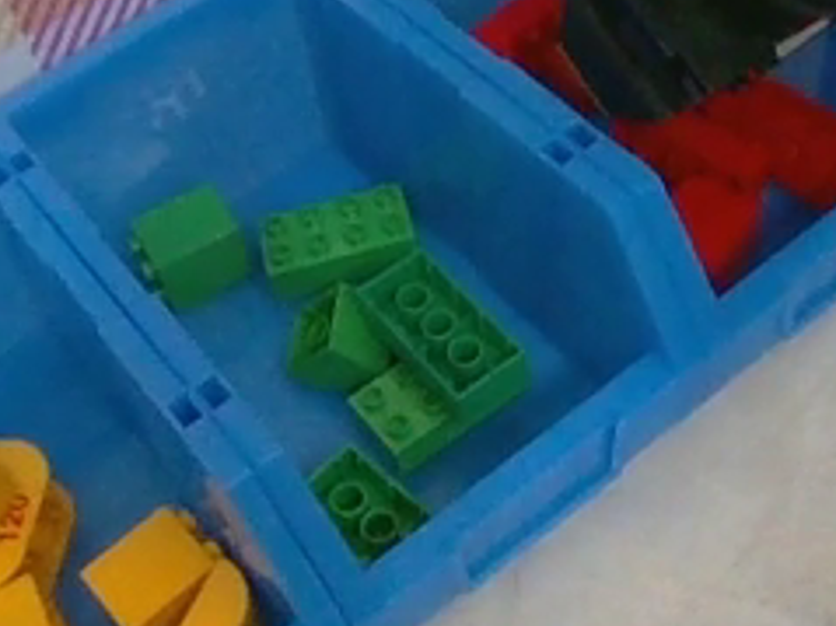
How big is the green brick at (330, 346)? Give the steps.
Real size ≈ 3.9 cm
Edges: (288, 372), (369, 323)
Apparent size = √((369 − 288)² + (372 − 323)²) = 95 px
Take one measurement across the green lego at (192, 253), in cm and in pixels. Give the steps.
Real size ≈ 4.3 cm
Edges: (168, 205), (213, 296)
Apparent size = √((213 − 168)² + (296 − 205)²) = 102 px
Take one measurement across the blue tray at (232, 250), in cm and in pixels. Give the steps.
Real size ≈ 24.6 cm
Edges: (82, 60), (489, 576)
Apparent size = √((489 − 82)² + (576 − 60)²) = 657 px
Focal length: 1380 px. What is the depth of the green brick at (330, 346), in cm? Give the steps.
Distance from the camera = focal length × real size ÷ apparent size = 1380 × 3.9 ÷ 95 = 56.7 cm
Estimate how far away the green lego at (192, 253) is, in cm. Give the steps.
Distance from the camera = focal length × real size ÷ apparent size = 1380 × 4.3 ÷ 102 = 58.2 cm
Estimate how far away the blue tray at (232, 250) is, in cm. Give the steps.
Distance from the camera = focal length × real size ÷ apparent size = 1380 × 24.6 ÷ 657 = 51.7 cm
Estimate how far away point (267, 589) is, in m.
0.46
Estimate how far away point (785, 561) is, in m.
0.48
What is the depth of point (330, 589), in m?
0.42
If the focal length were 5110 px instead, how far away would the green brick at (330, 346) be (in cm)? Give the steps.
Distance from the camera = focal length × real size ÷ apparent size = 5110 × 3.9 ÷ 95 = 209.8 cm
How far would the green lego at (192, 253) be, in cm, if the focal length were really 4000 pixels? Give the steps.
Distance from the camera = focal length × real size ÷ apparent size = 4000 × 4.3 ÷ 102 = 168.6 cm
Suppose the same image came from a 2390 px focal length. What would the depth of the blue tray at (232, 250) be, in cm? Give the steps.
Distance from the camera = focal length × real size ÷ apparent size = 2390 × 24.6 ÷ 657 = 89.5 cm
